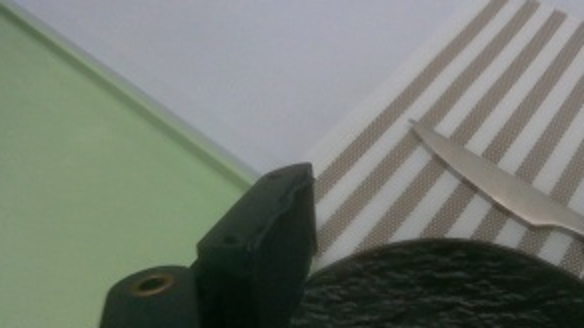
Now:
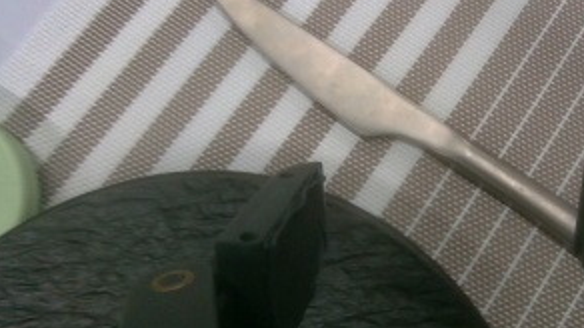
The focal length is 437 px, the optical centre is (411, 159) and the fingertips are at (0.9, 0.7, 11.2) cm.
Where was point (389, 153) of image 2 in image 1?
[549, 238]
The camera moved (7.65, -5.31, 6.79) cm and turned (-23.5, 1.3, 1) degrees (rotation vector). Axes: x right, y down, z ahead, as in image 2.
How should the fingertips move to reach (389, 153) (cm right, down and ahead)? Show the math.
Match in image 1: (549, 238)
Lens distortion: small
Without the rotation = (549, 238) rotated by (23.5, -1.3, -1) degrees = (539, 54)
Parallax in x = 539 - 389 = 150 px
Pixels from centre = 539 - 411 = 128 px
Depth = (focal length * move right - pixels from centre * move ahead) / parallax = (437 * 7.65 - 128 * 6.79) / 150 = (3343.05 - 869.12) / 150 = 2473.93 / 150 = 16.5 cm
Right of the camera = (x - centre x) * depth / focal length = (389 - 411) * 16.5 / 437 = -0.8 cm
Down from the camera = (y - centre y) * depth / focal length = (153 - 159) * 16.5 / 437 = -0.2 cm
Offset = (right, down, depth) - fingertips = (-0.8, -0.2, 16.5) - (0.9, 0.7, 11.2) = (-1.7, -0.9, 5.3) cm
If I closed now, would that point be between the fingertips? no
